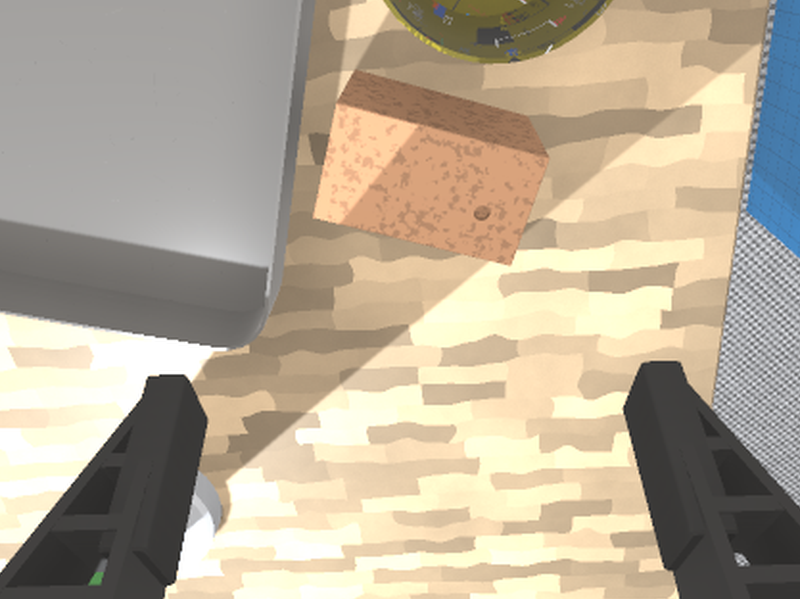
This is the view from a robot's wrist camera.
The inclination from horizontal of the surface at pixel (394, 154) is 0 degrees.
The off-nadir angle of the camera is 29 degrees.
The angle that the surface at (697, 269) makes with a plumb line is 90 degrees.
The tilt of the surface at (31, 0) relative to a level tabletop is 0 degrees.
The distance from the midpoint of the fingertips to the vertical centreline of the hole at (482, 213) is 1.3 in.
